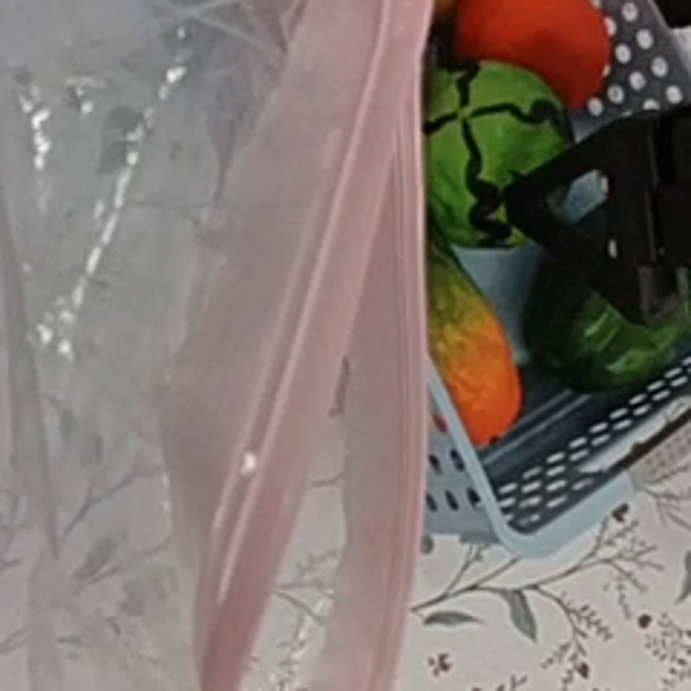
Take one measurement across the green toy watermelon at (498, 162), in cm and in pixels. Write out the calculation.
True span ≈ 7.2 cm
Edges: (498, 64), (498, 246)
Span in the image = 246 − 64 = 182 px
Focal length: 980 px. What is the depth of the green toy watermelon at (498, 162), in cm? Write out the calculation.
Distance from the camera = focal length × true span / span in the image = 980 × 7.2 / 182 = 38.8 cm
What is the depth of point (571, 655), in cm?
39.9
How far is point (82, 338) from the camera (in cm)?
36.8
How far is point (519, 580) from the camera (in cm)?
40.1
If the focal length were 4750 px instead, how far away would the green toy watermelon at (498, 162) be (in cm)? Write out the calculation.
Distance from the camera = focal length × true span / span in the image = 4750 × 7.2 / 182 = 187.9 cm
